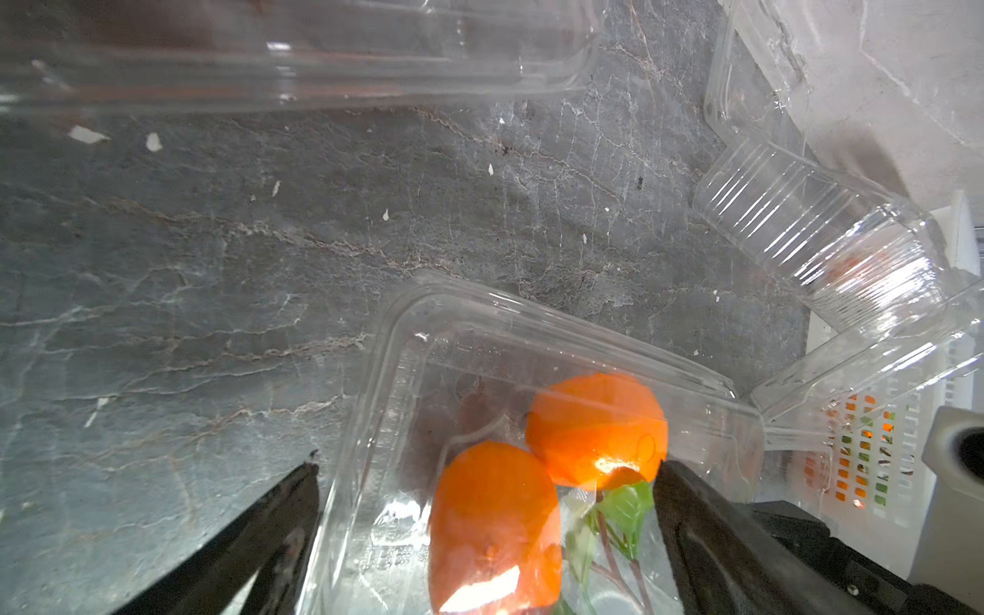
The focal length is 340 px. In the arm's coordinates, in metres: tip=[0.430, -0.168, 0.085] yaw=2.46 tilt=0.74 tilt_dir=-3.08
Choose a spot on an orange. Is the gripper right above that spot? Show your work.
Orange: at (493, 565)
Going straight down, the gripper lands at: (405, 418)
Gap right in the image ≈ 0.013 m
Gap up in the image ≈ -0.037 m
Image right, in the arm's axes = (cos(yaw), sin(yaw)) = (cos(2.46), sin(2.46)) = (-0.777, 0.630)
Image up, in the arm's axes = (-sin(yaw), cos(yaw)) = (-0.630, -0.777)
Move = gap right × image right + gap up × image up = 0.013 × (-0.777, 0.630) + (-0.037) × (-0.630, -0.777) = (0.013, 0.037) m
New position = tip + move = (0.430, -0.168) + (0.013, 0.037) = (0.443, -0.131) m
Distance to move = √(0.013² + 0.037²) = 0.039 m
Lined up (within 0.02 m)? 0.039 ≥ 0.02, so no
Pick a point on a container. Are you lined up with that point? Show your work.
Container: at (476, 353)
Going straight down, the gripper lands at: (405, 418)
Gap right in the image ≈ 0.035 m
Gap up in the image ≈ 0.024 m
Image right, in the arm's axes = (cos(yaw), sin(yaw)) = (cos(2.46), sin(2.46)) = (-0.777, 0.630)
Image up, in the arm's axes = (-sin(yaw), cos(yaw)) = (-0.630, -0.777)
Move = gap right × image right + gap up × image up = 0.035 × (-0.777, 0.630) + 0.024 × (-0.630, -0.777) = (-0.042, 0.003) m
New position = tip + move = (0.430, -0.168) + (-0.042, 0.003) = (0.388, -0.165) m
Distance to move = √((-0.042)² + 0.003²) = 0.042 m
Lined up (within 0.02 m)? 0.042 ≥ 0.02, so no
